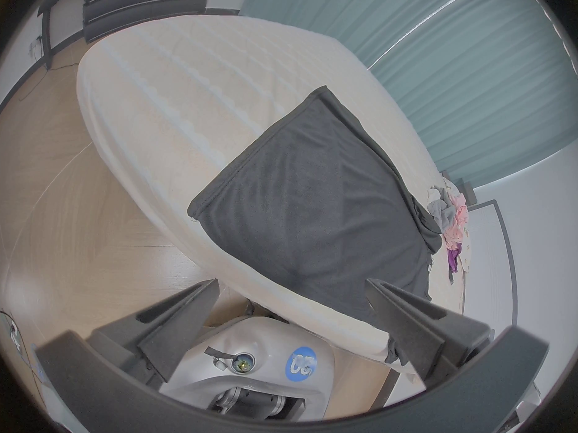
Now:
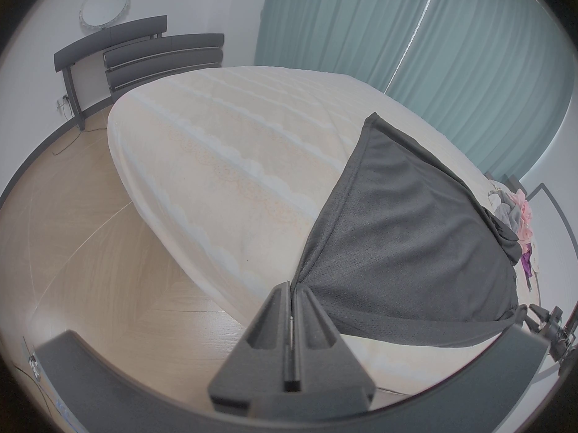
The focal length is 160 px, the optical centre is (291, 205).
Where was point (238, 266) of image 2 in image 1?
[166, 193]
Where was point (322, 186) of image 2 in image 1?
[235, 145]
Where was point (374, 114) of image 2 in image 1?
[323, 87]
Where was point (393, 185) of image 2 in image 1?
[301, 153]
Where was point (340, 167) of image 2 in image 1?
[259, 132]
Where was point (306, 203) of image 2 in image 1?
[218, 156]
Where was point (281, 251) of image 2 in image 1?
[193, 186]
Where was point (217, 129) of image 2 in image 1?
[167, 90]
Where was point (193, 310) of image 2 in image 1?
[145, 244]
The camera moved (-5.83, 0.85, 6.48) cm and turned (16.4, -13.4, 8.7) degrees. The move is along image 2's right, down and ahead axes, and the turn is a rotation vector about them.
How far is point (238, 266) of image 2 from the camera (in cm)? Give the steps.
In image 1: (166, 193)
Lens distortion: too large to triangulate
Estimated depth ~ 10.7 cm
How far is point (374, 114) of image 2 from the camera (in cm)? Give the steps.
In image 1: (323, 87)
Lens distortion: too large to triangulate
Estimated depth ~ 30.0 cm
